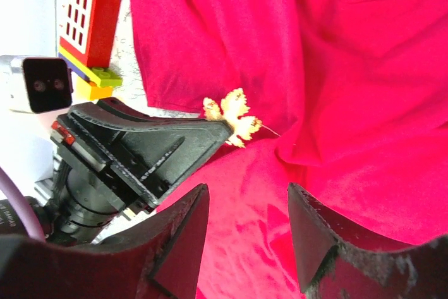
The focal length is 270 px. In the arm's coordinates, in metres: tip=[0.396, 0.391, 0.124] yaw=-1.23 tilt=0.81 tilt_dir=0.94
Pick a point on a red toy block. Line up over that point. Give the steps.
Red toy block: at (89, 24)
Where the gripper would land: (311, 150)
Error right in the image: about -0.266 m
Error up in the image: about 0.130 m
Image right, in the arm's axes = (cos(yaw), sin(yaw)) = (cos(-1.23), sin(-1.23)) = (0.334, -0.942)
Image up, in the arm's axes = (-sin(yaw), cos(yaw)) = (0.942, 0.334)
Move = error right * image right + error up * image up = -0.266 * (0.334, -0.942) + 0.130 * (0.942, 0.334) = (0.034, 0.294) m
Target = tip + move = (0.396, 0.391) + (0.034, 0.294) = (0.430, 0.685) m
Distance to move = sqrt(0.034^2 + 0.294^2) = 0.296 m
Lined up before moving (within 0.02 m)? 0.296 >= 0.02, so no
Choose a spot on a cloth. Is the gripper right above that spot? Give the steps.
Cloth: at (375, 79)
Where the gripper would land: (311, 150)
Error right in the image: about 0.045 m
Error up in the image: about 0.059 m
Image right, in the arm's axes = (cos(yaw), sin(yaw)) = (cos(-1.23), sin(-1.23)) = (0.334, -0.942)
Image up, in the arm's axes = (-sin(yaw), cos(yaw)) = (0.942, 0.334)
Move = error right * image right + error up * image up = 0.045 * (0.334, -0.942) + 0.059 * (0.942, 0.334) = (0.071, -0.023) m
Target = tip + move = (0.396, 0.391) + (0.071, -0.023) = (0.467, 0.368) m
Distance to move = sqrt(0.071^2 + (-0.023)^2) = 0.075 m
Lined up (within 0.02 m)? 0.075 >= 0.02, so no
